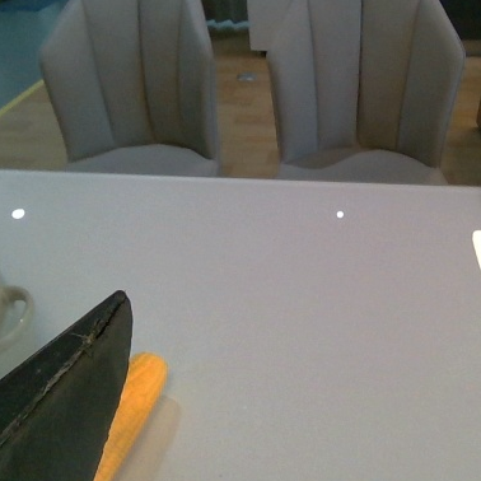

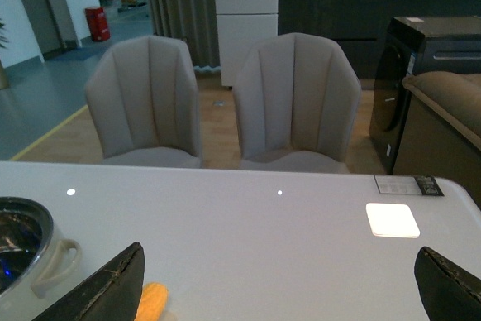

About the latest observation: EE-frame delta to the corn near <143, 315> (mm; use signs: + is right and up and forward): -150, -290, +205
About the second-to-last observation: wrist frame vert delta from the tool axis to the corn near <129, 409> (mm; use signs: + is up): -294
